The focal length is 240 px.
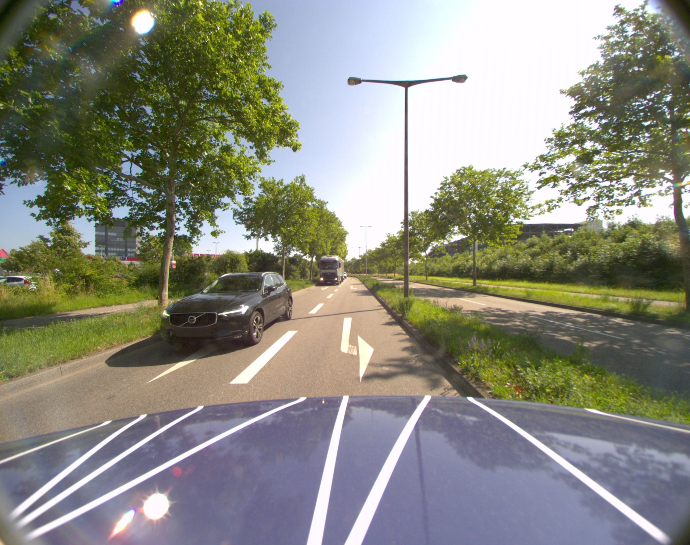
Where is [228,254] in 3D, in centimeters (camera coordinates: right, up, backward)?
(-1281, 223, -2635)

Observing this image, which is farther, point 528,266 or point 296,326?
point 528,266

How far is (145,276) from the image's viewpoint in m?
16.9

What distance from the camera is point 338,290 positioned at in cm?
2258

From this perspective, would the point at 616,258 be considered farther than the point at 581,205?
Yes

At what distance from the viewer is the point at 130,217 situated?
10.0 metres

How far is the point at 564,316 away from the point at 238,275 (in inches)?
1055

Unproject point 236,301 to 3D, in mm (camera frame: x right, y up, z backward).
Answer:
(-2518, -599, -5549)

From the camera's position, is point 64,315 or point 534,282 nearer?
point 64,315

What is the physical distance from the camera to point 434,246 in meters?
39.2

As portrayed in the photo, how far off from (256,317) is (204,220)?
631cm

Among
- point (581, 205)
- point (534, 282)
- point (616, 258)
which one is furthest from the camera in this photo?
point (534, 282)

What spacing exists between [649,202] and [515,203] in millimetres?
9861

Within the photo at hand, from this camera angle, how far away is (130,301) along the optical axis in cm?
1393

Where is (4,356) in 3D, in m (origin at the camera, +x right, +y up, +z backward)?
(-5.70, -1.35, -4.03)

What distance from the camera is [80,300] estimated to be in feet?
38.5

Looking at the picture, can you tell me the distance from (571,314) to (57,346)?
51.6 feet

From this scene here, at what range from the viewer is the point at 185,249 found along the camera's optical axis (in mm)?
11171

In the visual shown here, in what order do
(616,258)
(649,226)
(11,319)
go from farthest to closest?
(649,226) > (616,258) > (11,319)

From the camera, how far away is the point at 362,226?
45068 mm

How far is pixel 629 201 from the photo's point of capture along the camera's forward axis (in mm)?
10584

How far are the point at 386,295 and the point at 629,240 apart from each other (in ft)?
72.0

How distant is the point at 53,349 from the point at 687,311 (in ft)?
57.1
